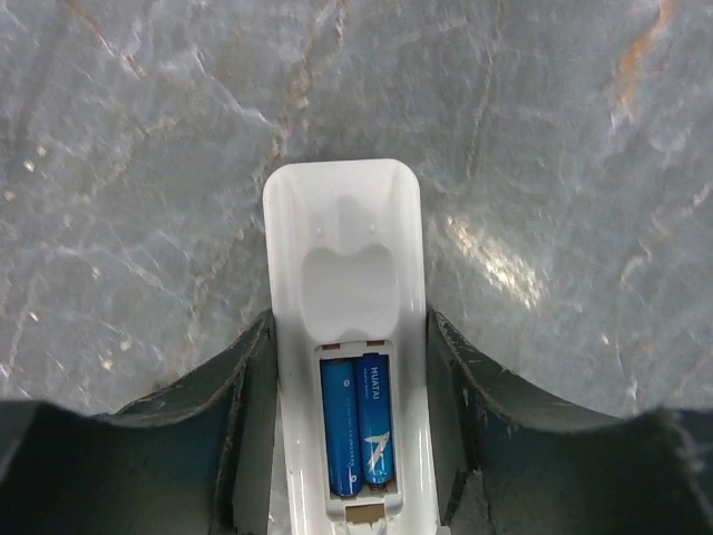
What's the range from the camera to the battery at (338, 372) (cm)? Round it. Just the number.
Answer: 14
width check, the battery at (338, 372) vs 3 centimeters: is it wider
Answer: no
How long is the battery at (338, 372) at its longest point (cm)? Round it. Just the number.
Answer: 4
